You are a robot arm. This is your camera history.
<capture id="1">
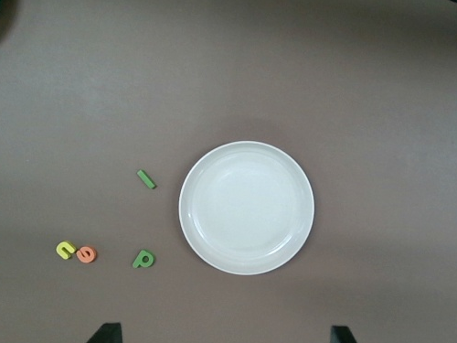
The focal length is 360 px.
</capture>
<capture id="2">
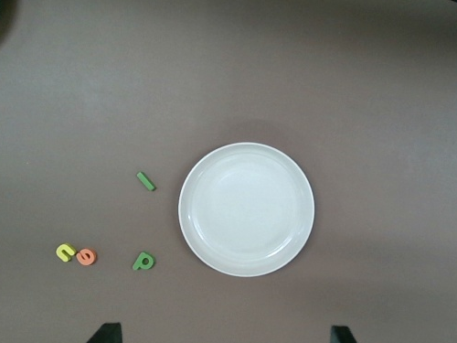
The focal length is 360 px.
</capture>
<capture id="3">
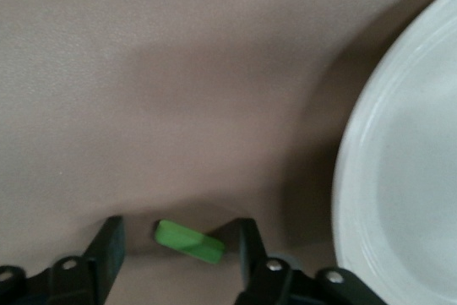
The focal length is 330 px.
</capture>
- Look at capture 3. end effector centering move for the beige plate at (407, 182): Right: 100 mm, then up: 32 mm.
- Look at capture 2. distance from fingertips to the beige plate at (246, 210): 378 mm.
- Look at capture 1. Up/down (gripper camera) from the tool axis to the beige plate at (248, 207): Up.
